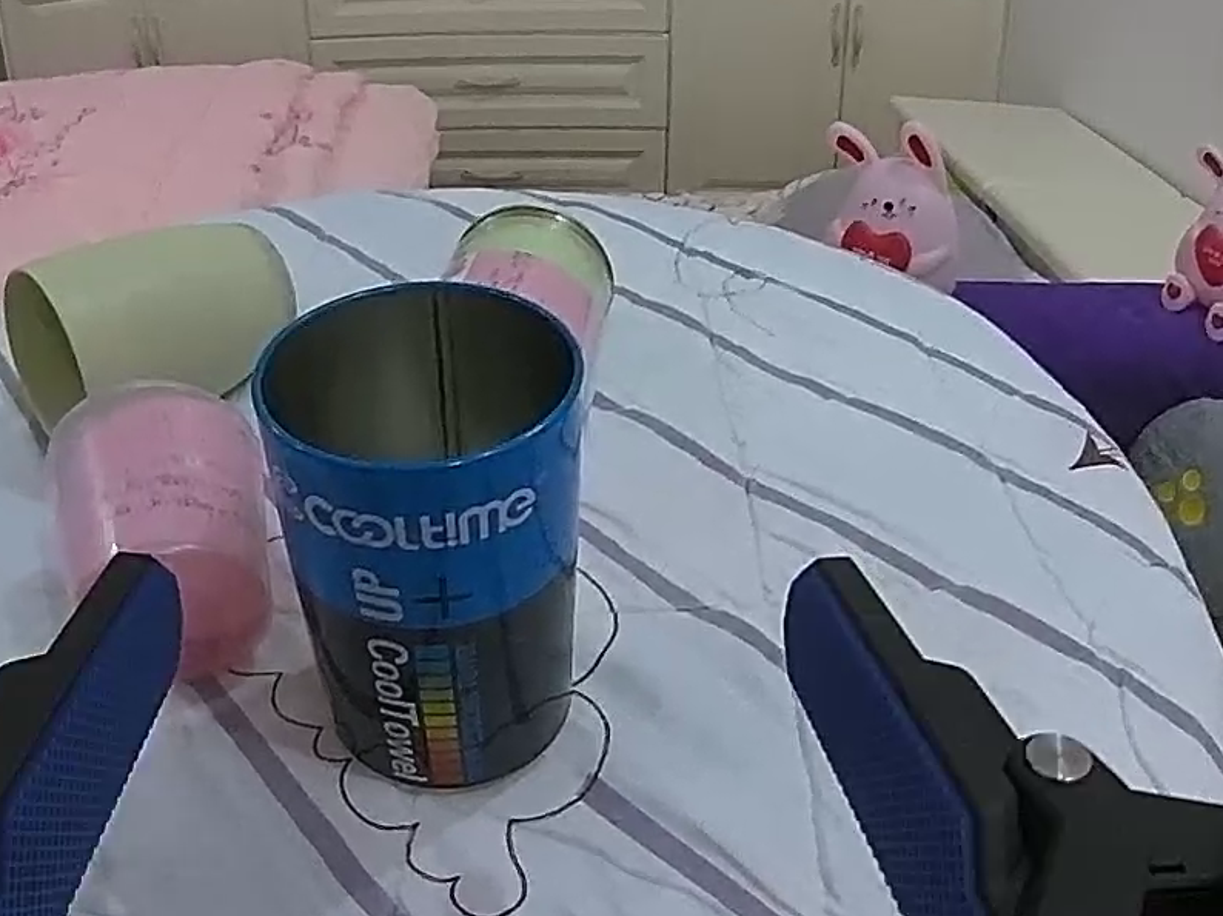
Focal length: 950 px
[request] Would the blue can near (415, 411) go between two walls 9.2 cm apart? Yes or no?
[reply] Yes.
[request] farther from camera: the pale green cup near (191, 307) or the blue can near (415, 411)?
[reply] The pale green cup.
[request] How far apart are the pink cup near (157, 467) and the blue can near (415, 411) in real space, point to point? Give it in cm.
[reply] About 7.6 cm.
